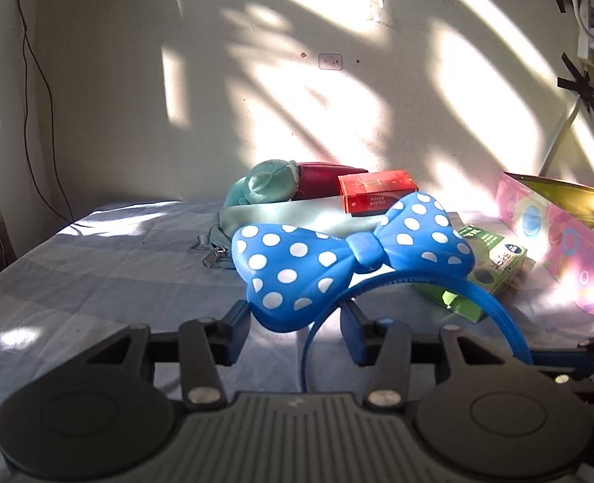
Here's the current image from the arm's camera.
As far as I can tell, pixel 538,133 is 38.3 cm from the camera.
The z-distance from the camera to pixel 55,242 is 33.6 cm.
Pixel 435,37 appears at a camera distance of 34.2 cm.
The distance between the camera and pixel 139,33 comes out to 35.7 cm.
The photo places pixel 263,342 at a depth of 20.1 cm.
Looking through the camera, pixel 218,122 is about 42.9 cm away.
